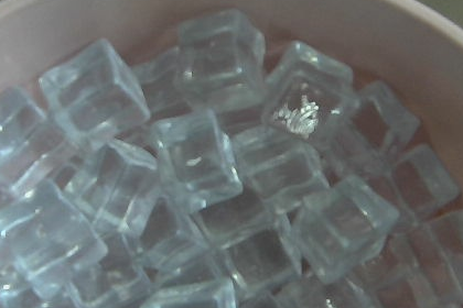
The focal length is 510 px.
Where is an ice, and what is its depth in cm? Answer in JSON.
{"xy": [92, 91], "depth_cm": 15.0}
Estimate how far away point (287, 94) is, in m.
0.15
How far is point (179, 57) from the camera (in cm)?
15.2
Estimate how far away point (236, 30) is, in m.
0.15
